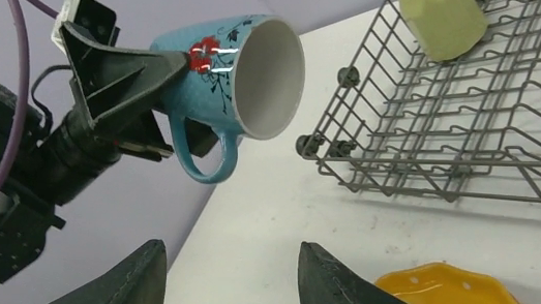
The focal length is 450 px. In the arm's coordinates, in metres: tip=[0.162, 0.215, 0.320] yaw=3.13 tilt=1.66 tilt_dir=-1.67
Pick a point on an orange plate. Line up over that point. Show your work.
Orange plate: pixel (460, 297)
Spot straight below the gripper: below the image
Gap right in the image ≈ -0.008 m
Gap up in the image ≈ 0.116 m
Image right, in the arm's axes = (cos(yaw), sin(yaw)) = (cos(3.13), sin(3.13)) = (-1.000, 0.012)
Image up, in the arm's axes = (-sin(yaw), cos(yaw)) = (-0.012, -1.000)
Move = gap right × image right + gap up × image up = -0.008 × (-1.000, 0.012) + 0.116 × (-0.012, -1.000) = (0.007, -0.116) m
New position = tip + move = (0.162, 0.215) + (0.007, -0.116) = (0.169, 0.099) m
Distance to move = √(0.007² + (-0.116)²) = 0.116 m
Lined up to begin with (within 0.02 m)? 0.116 ≥ 0.02, so no
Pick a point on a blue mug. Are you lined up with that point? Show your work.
Blue mug: pixel (238, 90)
Spot straight below the gripper: below the image
Gap right in the image ≈ -0.025 m
Gap up in the image ≈ 0.169 m
Image right, in the arm's axes = (cos(yaw), sin(yaw)) = (cos(3.13), sin(3.13)) = (-1.000, 0.012)
Image up, in the arm's axes = (-sin(yaw), cos(yaw)) = (-0.012, -1.000)
Move = gap right × image right + gap up × image up = -0.025 × (-1.000, 0.012) + 0.169 × (-0.012, -1.000) = (0.023, -0.169) m
New position = tip + move = (0.162, 0.215) + (0.023, -0.169) = (0.185, 0.046) m
Distance to move = √(0.023² + (-0.169)²) = 0.171 m
Lined up (within 0.02 m)? 0.171 ≥ 0.02, so no
